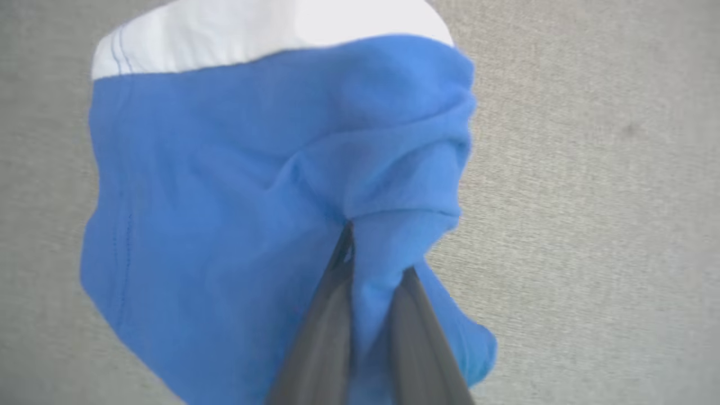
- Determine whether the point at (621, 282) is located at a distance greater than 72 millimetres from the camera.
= yes
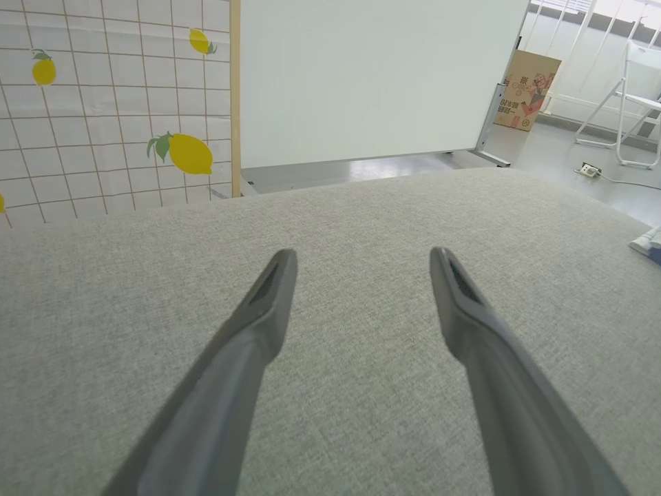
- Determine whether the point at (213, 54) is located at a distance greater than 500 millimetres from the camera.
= yes
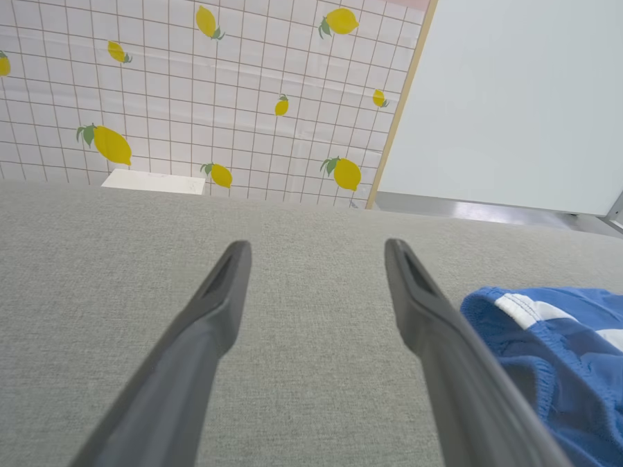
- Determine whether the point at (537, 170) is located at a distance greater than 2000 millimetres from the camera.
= no
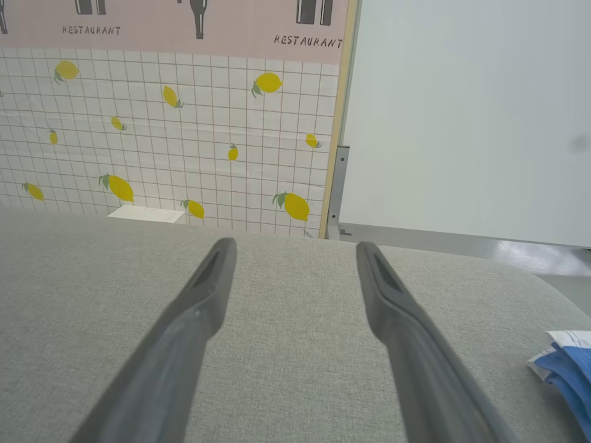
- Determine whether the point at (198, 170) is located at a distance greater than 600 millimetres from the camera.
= yes
